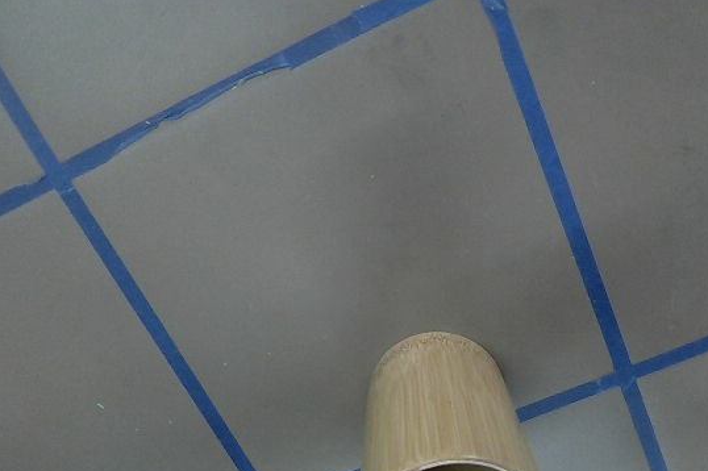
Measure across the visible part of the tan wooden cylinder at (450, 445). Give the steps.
Real size ≈ 7.2 cm
Edges: (365, 441), (529, 450)
Size in pixels = √((529 - 365)² + (450 - 441)²) = 164 px
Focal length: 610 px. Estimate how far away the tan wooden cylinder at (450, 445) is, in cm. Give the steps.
Distance from the camera = focal length · real size / size in pixels = 610 · 7.2 / 164 = 26.8 cm
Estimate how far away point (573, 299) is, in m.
0.342
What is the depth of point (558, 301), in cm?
34.2
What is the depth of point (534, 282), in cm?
33.8
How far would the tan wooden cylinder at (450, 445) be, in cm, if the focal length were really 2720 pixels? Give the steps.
Distance from the camera = focal length · real size / size in pixels = 2720 · 7.2 / 164 = 119.4 cm
